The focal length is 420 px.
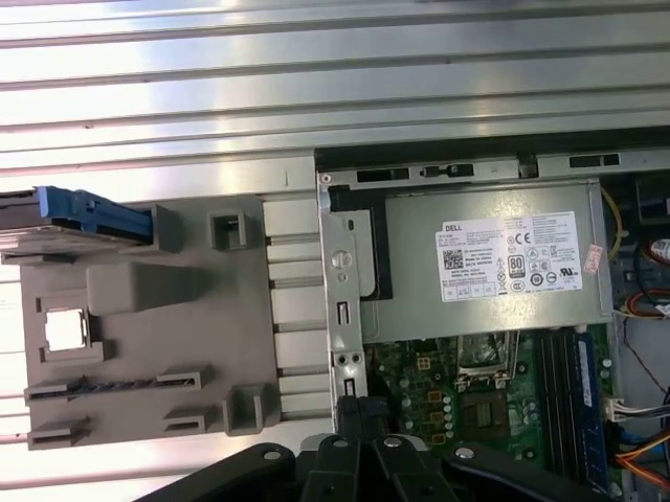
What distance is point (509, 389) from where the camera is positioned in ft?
1.176

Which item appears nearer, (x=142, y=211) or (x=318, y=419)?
(x=142, y=211)

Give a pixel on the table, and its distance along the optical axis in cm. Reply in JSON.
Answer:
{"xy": [419, 63], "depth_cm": 38.7}

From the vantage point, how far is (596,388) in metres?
0.331

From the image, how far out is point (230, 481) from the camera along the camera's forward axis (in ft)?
0.317

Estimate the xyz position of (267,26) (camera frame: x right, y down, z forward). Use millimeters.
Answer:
(-62, -216, 385)

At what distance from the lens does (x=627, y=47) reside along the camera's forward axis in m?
0.392

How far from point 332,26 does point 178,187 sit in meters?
0.208

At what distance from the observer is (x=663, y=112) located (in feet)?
1.277

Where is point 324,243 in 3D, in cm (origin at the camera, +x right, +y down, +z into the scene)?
(-0.5, -0.7, 20.6)

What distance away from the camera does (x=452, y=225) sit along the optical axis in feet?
0.726

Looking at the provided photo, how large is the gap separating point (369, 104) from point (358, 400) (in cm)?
30.0

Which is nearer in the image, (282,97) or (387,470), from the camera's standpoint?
(387,470)

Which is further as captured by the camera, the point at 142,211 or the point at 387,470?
the point at 142,211

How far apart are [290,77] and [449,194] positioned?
0.766ft

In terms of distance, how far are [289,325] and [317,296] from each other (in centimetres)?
3.7

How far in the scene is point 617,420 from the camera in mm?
338

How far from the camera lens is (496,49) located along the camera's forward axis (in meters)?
0.389
